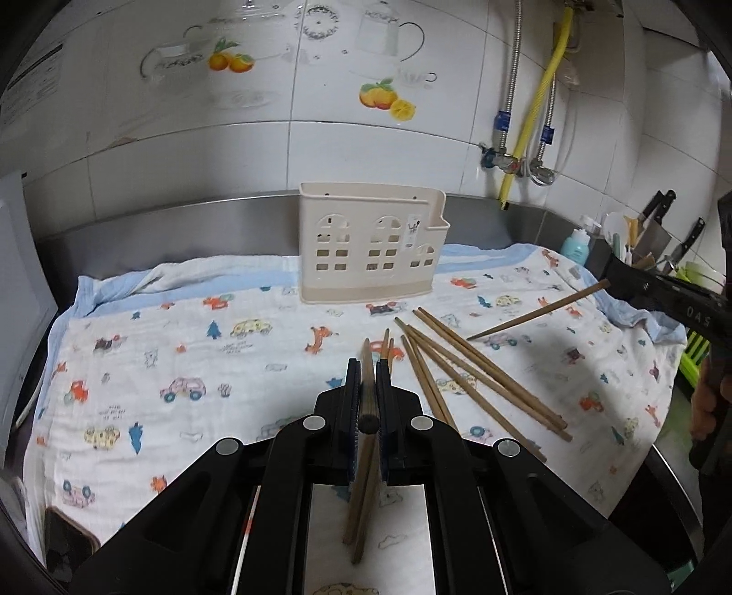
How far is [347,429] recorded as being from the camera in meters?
0.074

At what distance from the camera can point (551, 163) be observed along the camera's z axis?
0.556 m

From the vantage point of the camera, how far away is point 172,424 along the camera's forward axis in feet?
0.617

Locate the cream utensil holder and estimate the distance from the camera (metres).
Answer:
(371, 242), 0.329 metres

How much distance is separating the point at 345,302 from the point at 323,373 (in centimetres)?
11.9

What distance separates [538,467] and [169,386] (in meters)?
0.298

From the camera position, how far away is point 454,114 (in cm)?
41.5

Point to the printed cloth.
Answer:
(183, 348)

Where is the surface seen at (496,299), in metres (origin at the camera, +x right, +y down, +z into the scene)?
(0.205, 0.005, 0.422)

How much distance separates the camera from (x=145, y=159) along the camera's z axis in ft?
0.889

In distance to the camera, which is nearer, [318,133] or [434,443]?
[434,443]

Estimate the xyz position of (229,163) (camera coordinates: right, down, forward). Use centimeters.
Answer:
(-20.0, -19.0, 33.7)

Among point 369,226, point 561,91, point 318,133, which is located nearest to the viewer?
point 369,226

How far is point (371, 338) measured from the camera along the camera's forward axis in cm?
32.2

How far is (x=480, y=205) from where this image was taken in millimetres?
526

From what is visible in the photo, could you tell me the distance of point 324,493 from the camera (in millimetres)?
172

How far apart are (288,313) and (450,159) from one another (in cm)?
39.7

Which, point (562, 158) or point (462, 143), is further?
point (562, 158)

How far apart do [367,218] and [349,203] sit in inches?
1.09
